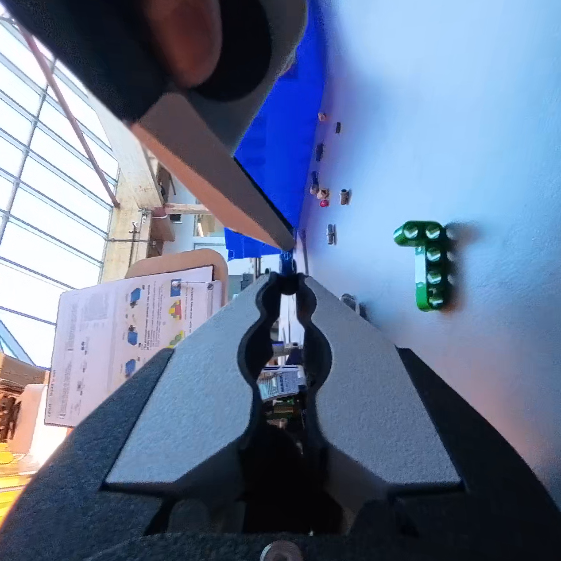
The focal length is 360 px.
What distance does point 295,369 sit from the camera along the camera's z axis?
0.909 ft

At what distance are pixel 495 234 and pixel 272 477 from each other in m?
0.089

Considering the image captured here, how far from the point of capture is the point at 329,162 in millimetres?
318

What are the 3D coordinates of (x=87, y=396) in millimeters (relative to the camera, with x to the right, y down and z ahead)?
(-374, 231, 678)

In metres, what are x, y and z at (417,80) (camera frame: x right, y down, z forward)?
(0.056, -0.080, 0.155)

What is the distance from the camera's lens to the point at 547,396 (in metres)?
0.078

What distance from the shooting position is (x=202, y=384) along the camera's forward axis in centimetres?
8.3

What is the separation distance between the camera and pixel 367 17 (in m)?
0.226

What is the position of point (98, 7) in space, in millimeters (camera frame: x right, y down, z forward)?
(-36, -53, 79)

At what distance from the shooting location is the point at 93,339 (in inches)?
27.81

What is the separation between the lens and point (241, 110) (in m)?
0.107

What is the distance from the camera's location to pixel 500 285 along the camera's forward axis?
0.096m

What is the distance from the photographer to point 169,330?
2.027 feet
